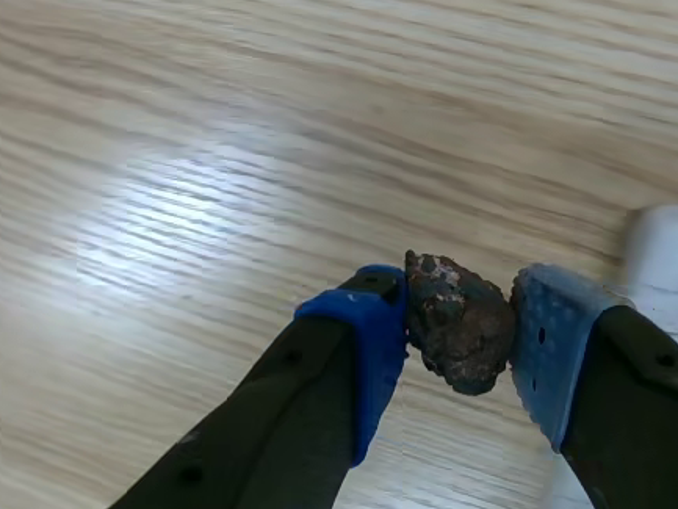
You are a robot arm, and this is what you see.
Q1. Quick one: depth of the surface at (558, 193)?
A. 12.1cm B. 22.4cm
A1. A. 12.1cm

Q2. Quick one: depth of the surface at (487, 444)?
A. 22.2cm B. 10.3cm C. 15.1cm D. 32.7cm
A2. C. 15.1cm

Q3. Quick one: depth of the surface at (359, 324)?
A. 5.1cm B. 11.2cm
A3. B. 11.2cm

